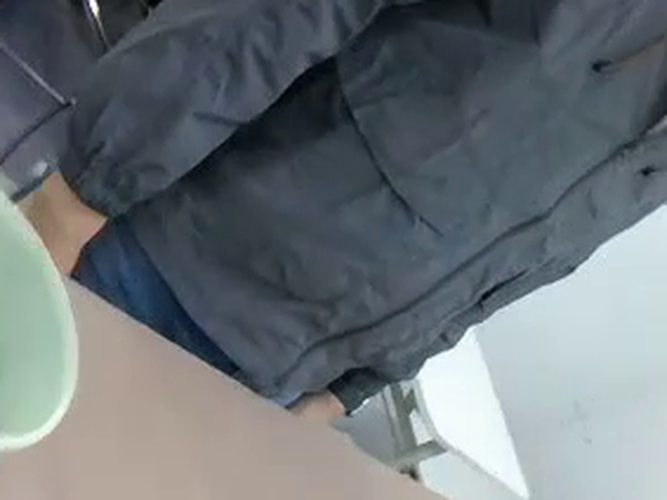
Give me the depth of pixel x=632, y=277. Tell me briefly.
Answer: Relative to the camera, pixel x=632, y=277 sits at a depth of 3249 millimetres.
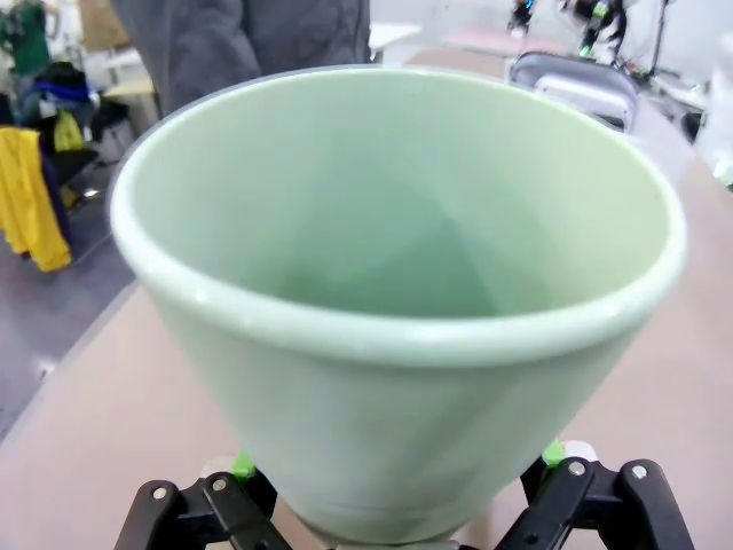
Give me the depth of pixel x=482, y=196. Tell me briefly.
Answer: Relative to the camera, pixel x=482, y=196 sits at a depth of 93 millimetres.
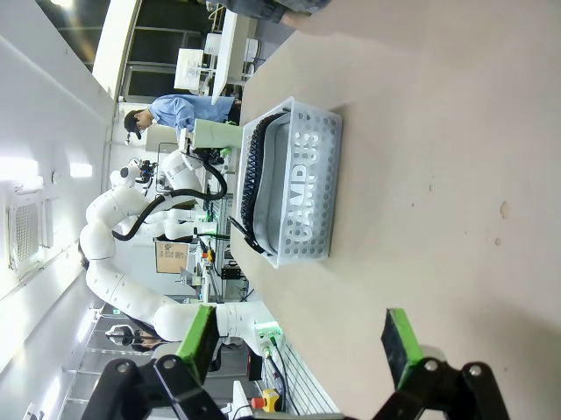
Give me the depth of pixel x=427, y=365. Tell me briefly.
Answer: Relative to the camera, pixel x=427, y=365 sits at a depth of 88 millimetres.
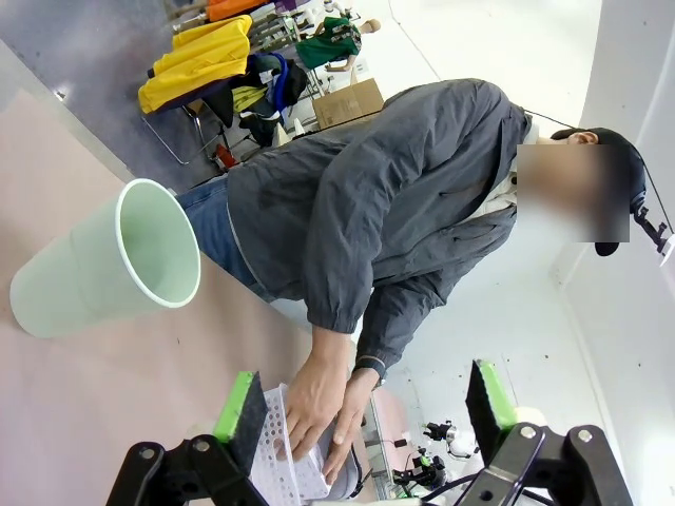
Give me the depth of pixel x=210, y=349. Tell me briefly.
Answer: Relative to the camera, pixel x=210, y=349 sits at a depth of 516 millimetres.
